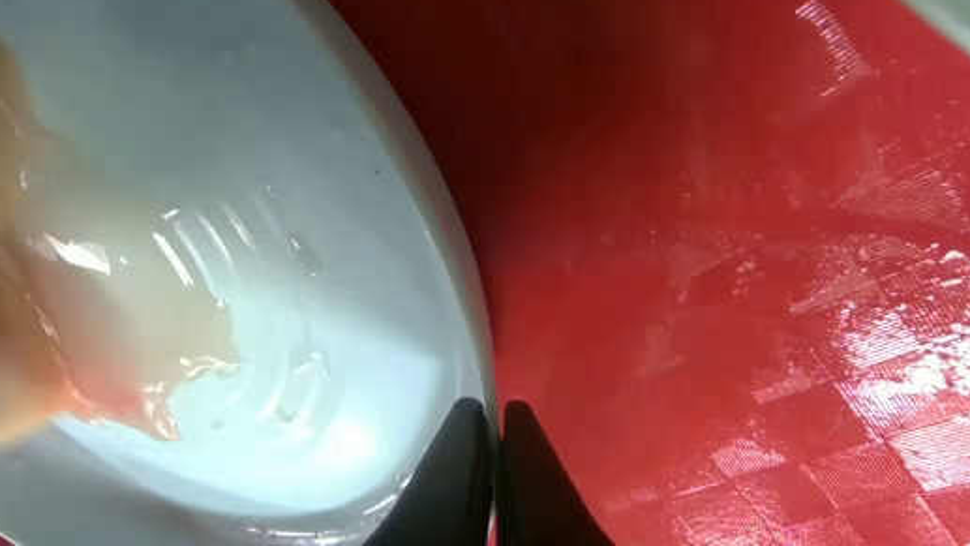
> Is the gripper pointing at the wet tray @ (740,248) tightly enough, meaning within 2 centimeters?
Nope
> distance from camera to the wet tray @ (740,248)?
Approximately 8.6 centimeters
